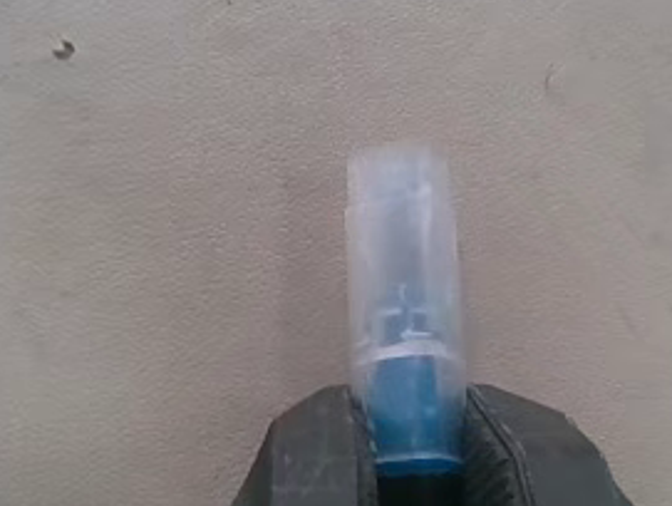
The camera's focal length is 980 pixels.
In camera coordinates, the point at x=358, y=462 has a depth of 7.7 centimetres.
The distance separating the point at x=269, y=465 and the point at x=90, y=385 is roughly 3.0 centimetres.
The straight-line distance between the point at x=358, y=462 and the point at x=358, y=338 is 2.2 centimetres.
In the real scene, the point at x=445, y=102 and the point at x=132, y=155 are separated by 3.6 centimetres, point to point.
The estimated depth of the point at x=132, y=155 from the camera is 10.9 centimetres.
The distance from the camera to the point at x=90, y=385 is 10.0 centimetres.
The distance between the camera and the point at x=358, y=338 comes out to 9.8 centimetres.
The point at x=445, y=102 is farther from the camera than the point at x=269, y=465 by 3.6 centimetres.
